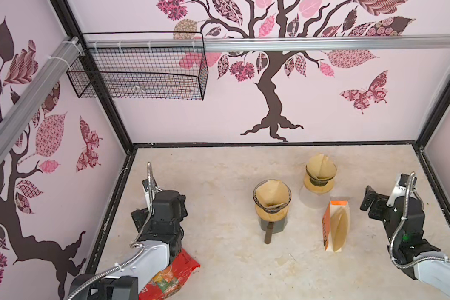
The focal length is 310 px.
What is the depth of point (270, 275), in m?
0.900
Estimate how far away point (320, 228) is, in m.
1.000
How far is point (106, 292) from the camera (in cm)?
47.7
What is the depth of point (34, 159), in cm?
76.5
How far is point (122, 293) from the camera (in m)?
0.447
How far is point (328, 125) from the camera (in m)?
1.230
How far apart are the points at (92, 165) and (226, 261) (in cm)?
54.9
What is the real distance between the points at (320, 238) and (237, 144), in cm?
50.7
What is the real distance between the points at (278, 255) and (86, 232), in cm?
60.9
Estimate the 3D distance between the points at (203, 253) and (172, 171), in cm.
36.2
